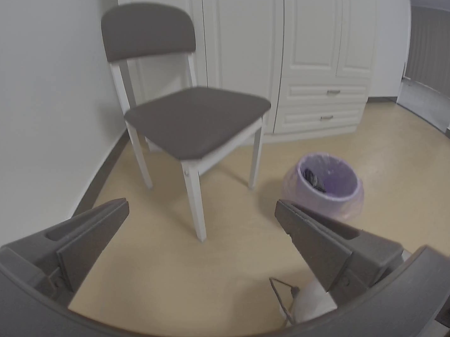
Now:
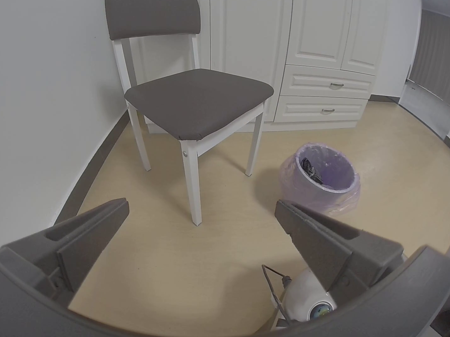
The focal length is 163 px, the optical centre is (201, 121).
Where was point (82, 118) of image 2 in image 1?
[83, 139]
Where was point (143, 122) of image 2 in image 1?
[143, 141]
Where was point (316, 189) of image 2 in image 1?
[319, 198]
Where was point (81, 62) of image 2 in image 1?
[80, 83]
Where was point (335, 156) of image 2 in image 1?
[337, 163]
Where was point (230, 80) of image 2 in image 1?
[227, 97]
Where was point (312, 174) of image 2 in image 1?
[315, 183]
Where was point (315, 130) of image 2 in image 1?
[315, 138]
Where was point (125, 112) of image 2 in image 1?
[125, 131]
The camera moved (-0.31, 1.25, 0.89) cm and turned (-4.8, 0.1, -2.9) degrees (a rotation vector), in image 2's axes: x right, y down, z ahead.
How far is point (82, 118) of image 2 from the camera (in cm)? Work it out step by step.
Same point in image 1: (83, 139)
Lens distortion: too large to triangulate
Depth ≈ 66.1 cm
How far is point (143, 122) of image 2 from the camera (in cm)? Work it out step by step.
Same point in image 1: (143, 141)
Lens distortion: small
Corrected for the turn = (143, 141) rotated by (4.8, -0.1, 2.9) degrees = (142, 124)
Shift in y = 124 - 122 = 2 px, too small to triangulate
Depth ≈ 114.0 cm
